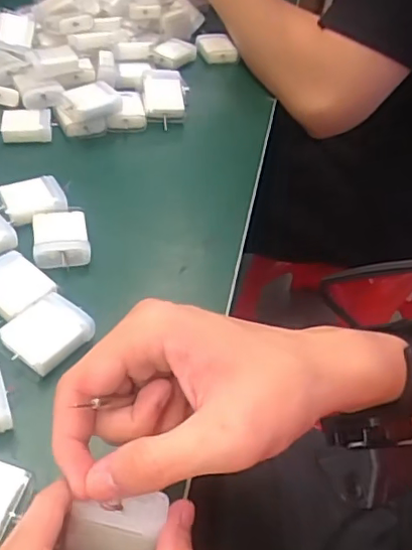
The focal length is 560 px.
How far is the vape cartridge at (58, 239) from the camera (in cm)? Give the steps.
Endpoints: (32, 247), (90, 247)
Real size ≈ 4.5 cm
Size in pixels = 90 − 32 = 58 px
Distance = focal length × real size / size in pixels = 560 × 4.5 / 58 = 43.4 cm
